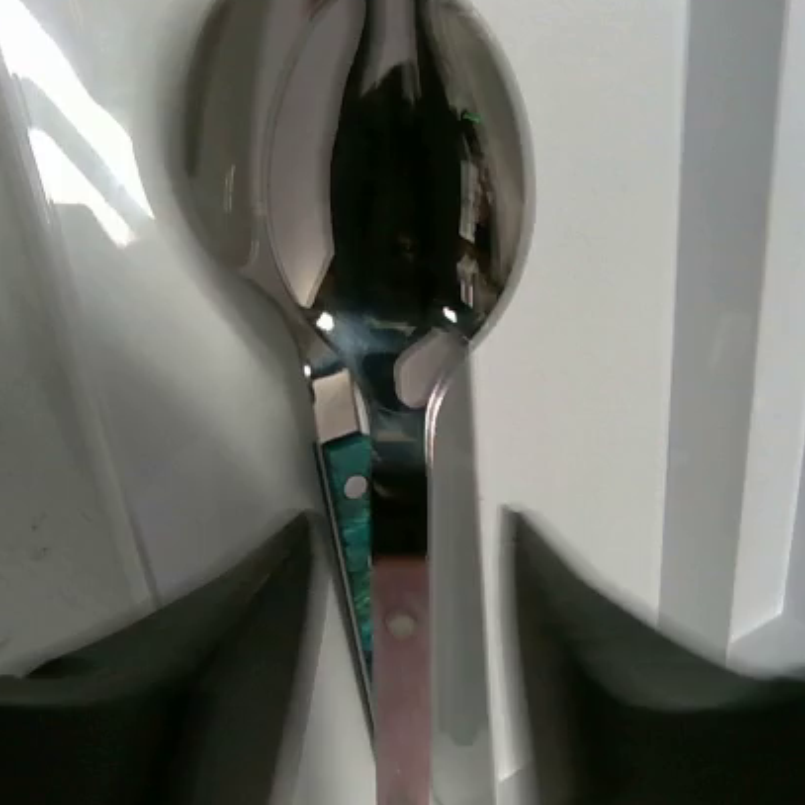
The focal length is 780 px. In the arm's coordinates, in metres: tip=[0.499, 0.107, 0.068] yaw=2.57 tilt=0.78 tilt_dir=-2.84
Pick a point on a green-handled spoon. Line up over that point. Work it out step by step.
Green-handled spoon: at (339, 485)
Going straight down, the gripper lands at: (343, 480)
Offset right in the image ≈ 0.000 m
Offset up in the image ≈ -0.002 m
Image right, in the arm's axes = (cos(yaw), sin(yaw)) = (cos(2.57), sin(2.57)) = (-0.841, 0.541)
Image up, in the arm's axes = (-sin(yaw), cos(yaw)) = (-0.541, -0.841)
Move = offset right * image right + offset up * image up = 0.000 * (-0.841, 0.541) + (-0.002) * (-0.541, -0.841) = (0.001, 0.002) m
New position = tip + move = (0.499, 0.107) + (0.001, 0.002) = (0.500, 0.109) m
Distance to move = sqrt(0.001^2 + 0.002^2) = 0.002 m
Lined up to begin with (within 0.02 m)? 0.002 < 0.02, so yes
